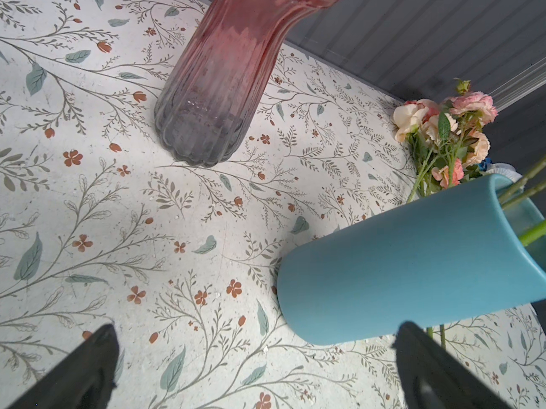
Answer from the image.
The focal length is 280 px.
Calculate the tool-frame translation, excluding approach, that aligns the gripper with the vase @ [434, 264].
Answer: 4.3 inches right and 1.4 inches down
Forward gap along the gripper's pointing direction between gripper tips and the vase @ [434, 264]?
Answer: 2.8 inches
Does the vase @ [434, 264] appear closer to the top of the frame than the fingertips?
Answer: yes
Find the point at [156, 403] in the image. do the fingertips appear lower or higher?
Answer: higher
